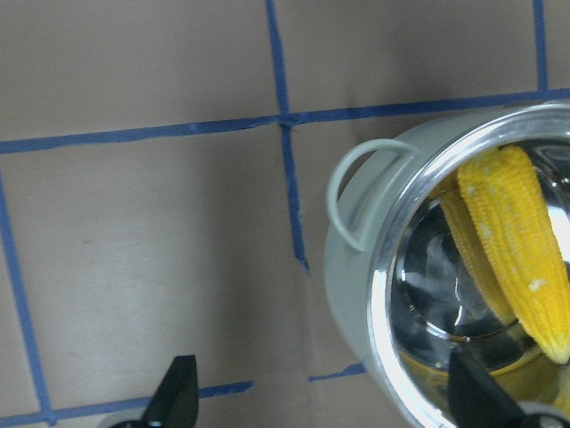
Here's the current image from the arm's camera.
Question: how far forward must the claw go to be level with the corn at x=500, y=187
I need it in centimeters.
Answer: Roughly 16 cm

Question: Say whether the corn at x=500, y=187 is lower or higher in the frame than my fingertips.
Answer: Higher

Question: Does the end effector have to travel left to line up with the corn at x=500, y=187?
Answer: No

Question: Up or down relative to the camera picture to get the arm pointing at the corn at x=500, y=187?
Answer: Up

